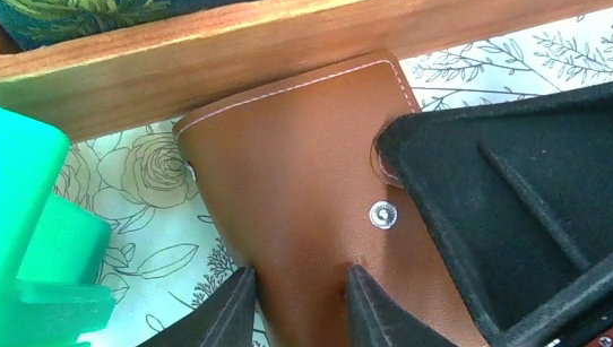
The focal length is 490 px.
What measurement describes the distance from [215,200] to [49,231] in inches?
2.21

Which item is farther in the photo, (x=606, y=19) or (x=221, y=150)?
(x=606, y=19)

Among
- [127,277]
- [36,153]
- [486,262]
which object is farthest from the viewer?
[127,277]

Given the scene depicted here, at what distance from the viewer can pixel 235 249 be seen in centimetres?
15.4

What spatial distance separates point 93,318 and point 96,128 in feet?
0.20

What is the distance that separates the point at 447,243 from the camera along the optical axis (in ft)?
0.40

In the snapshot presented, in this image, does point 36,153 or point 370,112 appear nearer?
point 36,153

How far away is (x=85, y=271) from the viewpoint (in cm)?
13.8

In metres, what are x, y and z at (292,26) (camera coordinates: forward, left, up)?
(0.137, 0.004, 0.040)

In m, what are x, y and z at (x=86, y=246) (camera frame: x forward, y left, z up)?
(0.133, 0.061, -0.020)

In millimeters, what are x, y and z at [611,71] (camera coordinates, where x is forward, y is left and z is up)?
(194, -120, 40)

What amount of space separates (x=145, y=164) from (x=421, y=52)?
0.350ft

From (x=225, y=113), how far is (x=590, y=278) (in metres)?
0.12

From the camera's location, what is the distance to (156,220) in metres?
0.16

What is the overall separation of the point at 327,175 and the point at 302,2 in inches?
2.12

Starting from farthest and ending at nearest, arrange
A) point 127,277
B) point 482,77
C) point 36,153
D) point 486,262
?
1. point 482,77
2. point 127,277
3. point 486,262
4. point 36,153

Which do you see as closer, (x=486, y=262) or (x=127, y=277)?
(x=486, y=262)

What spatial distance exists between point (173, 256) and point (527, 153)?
10.9cm

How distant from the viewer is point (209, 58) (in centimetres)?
13.9

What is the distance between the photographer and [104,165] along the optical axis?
16.1cm

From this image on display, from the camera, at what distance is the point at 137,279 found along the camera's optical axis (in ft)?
0.50

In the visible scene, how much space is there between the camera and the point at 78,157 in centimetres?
16.1

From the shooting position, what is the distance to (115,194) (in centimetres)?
15.9
